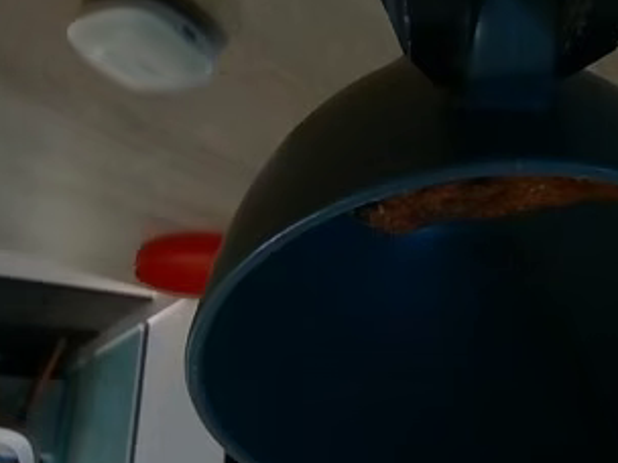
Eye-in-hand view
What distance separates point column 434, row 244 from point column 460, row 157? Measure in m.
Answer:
roughly 0.092 m
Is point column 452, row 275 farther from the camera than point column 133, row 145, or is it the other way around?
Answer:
point column 133, row 145
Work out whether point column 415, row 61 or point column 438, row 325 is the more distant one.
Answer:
point column 438, row 325
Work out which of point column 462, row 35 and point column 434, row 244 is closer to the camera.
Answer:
point column 462, row 35
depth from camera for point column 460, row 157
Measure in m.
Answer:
roughly 0.086 m
